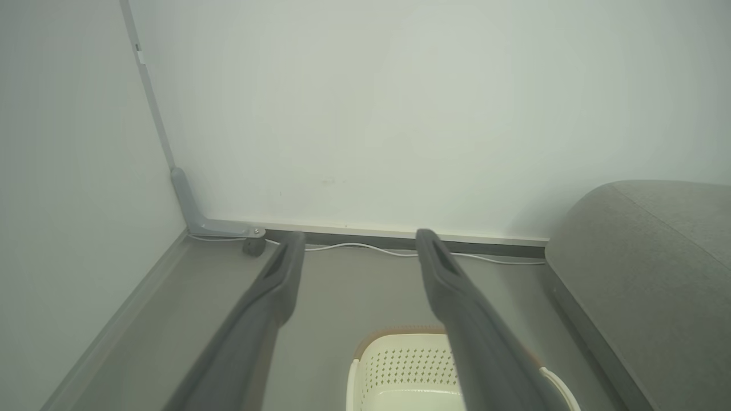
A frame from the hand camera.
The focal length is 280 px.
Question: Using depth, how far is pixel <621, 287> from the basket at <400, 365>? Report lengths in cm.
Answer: 42.7 cm.

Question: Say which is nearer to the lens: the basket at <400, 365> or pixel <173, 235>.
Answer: The basket at <400, 365>.

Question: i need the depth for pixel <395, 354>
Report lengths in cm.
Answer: 48.6 cm.

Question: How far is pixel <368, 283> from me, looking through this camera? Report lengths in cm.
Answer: 75.5 cm.

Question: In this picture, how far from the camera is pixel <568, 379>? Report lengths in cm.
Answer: 56.4 cm.

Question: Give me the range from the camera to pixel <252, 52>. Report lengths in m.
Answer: 0.573 m.

